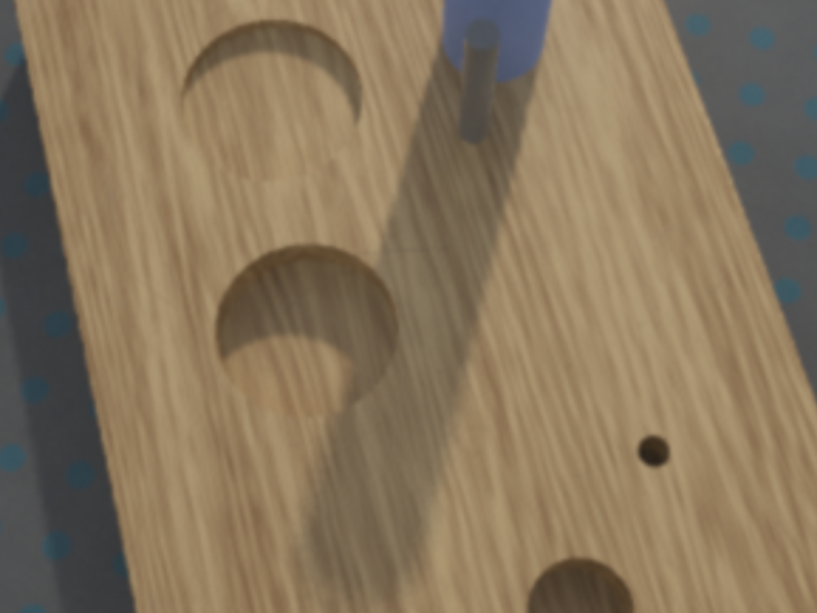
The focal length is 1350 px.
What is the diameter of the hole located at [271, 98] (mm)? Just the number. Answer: 41
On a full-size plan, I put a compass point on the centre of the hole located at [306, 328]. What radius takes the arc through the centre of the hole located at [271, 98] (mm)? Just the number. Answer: 55
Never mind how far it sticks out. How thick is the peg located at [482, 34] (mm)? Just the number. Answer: 7
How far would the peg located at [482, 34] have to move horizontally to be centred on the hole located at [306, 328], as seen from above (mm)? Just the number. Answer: 59
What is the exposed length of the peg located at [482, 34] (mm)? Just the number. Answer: 40
